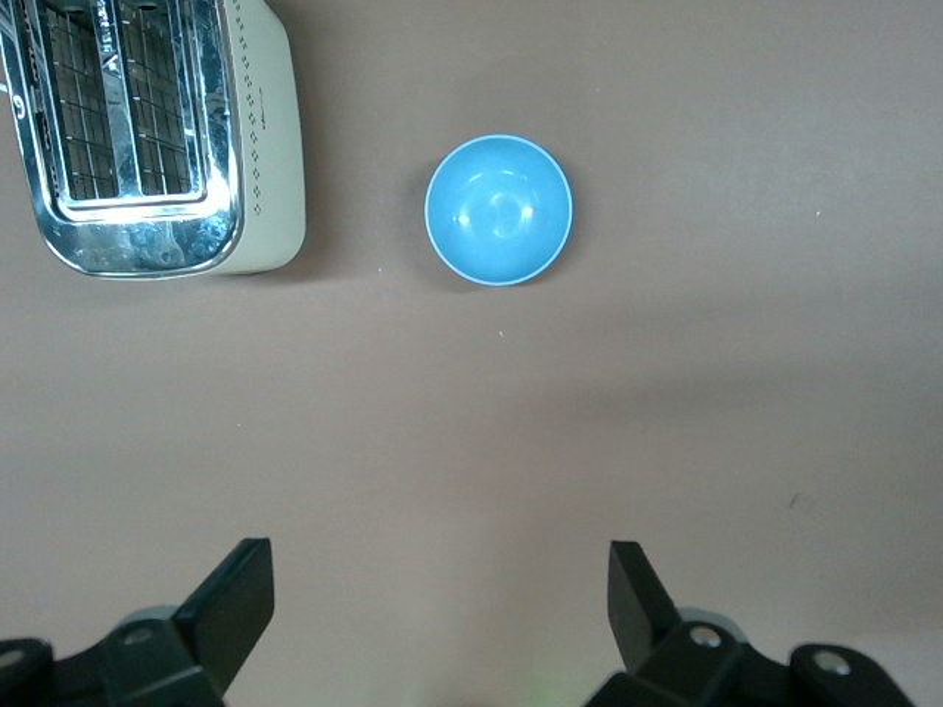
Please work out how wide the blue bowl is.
About 138mm.
